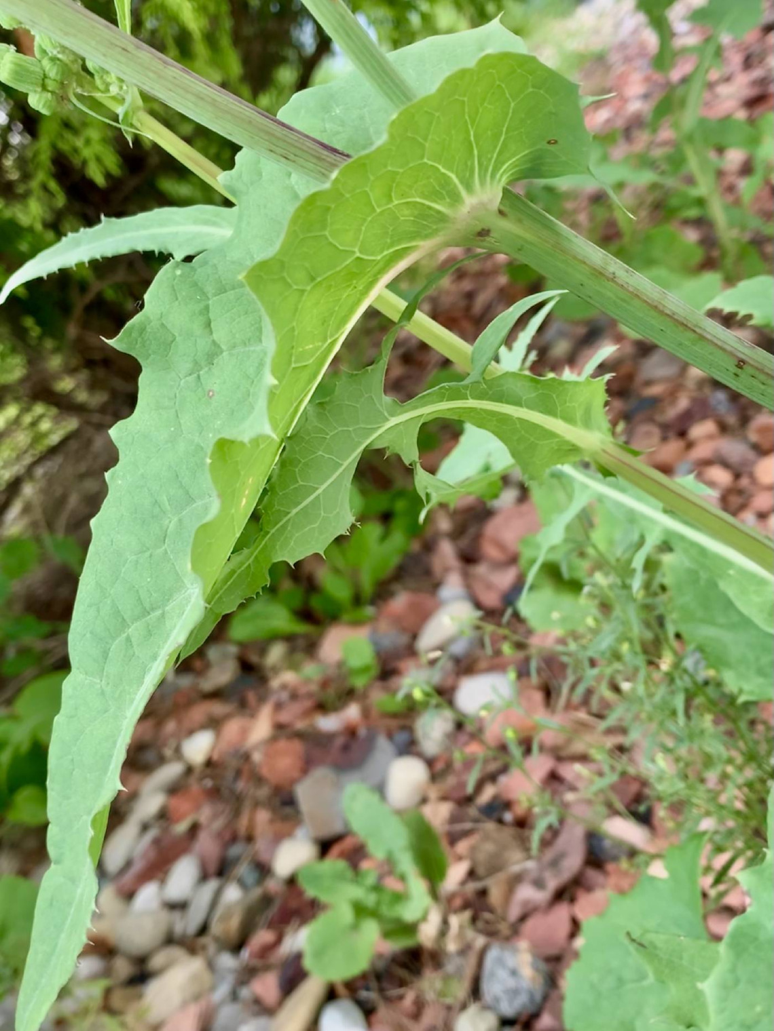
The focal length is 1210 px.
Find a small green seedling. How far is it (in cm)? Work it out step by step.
Pixel: (364, 888)
Endpoints: (327, 979), (408, 812)
Size in the image = sqrt((408 - 327)^2 + (979 - 812)^2) = 186 px
Actual size ≈ 7.0 cm
Distance = focal length * actual size / size in the image = 1210 * 7.0 / 186 = 45.5 cm
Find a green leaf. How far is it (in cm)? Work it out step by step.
Pixel: (184, 492)
Endpoints: (17, 1026), (400, 51)
Size in the image = sqrt((400 - 17)^2 + (1026 - 51)^2) = 1048 px
Actual size ≈ 21.1 cm
Distance = focal length * actual size / size in the image = 1210 * 21.1 / 1048 = 24.4 cm
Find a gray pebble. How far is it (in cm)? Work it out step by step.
Pixel: (513, 981)
Endpoints: (502, 945), (524, 1015)
Size in the image = sqrt((524 - 502)^2 + (1015 - 945)^2) = 73 px
Actual size ≈ 2.6 cm
Distance = focal length * actual size / size in the image = 1210 * 2.6 / 73 = 43.1 cm
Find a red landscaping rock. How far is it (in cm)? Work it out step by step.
Pixel: (550, 872)
Endpoints: (511, 922), (584, 827)
Size in the image = sqrt((584 - 511)^2 + (922 - 827)^2) = 120 px
Actual size ≈ 4.4 cm
Distance = focal length * actual size / size in the image = 1210 * 4.4 / 120 = 44.4 cm
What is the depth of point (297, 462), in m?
0.255
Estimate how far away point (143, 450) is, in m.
0.252
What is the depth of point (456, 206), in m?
0.233
